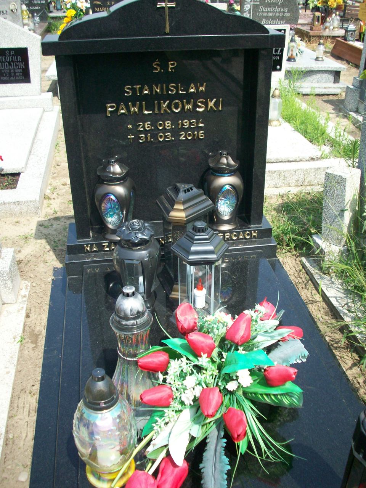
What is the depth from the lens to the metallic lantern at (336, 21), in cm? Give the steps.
Opposite edges: (336, 12), (336, 30)
Real size across the line of sight: about 32.1 cm
Apparent size = 30 - 12 = 18 px
Focal length: about 520 px
Distance = focal length * real size / apparent size = 520 * 32.1 / 18 = 927.3 cm
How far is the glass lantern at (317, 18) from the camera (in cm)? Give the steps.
Opposite edges: (316, 11), (316, 26)
Real size across the line of sight: about 27.1 cm
Apparent size = 26 - 11 = 15 px
Distance = focal length * real size / apparent size = 520 * 27.1 / 15 = 939.5 cm
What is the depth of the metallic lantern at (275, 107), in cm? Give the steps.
Opposite edges: (276, 87), (274, 126)
Real size across the line of sight: about 30.2 cm
Apparent size = sqrt((276 - 274)^2 + (126 - 87)^2) = 39 px
Distance = focal length * real size / apparent size = 520 * 30.2 / 39 = 402.7 cm
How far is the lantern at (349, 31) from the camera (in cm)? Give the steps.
Opposite edges: (350, 23), (349, 41)
Real size across the line of sight: about 29.4 cm
Apparent size = sqrt((350 - 349)^2 + (41 - 23)^2) = 18 px
Distance = focal length * real size / apparent size = 520 * 29.4 / 18 = 849.3 cm
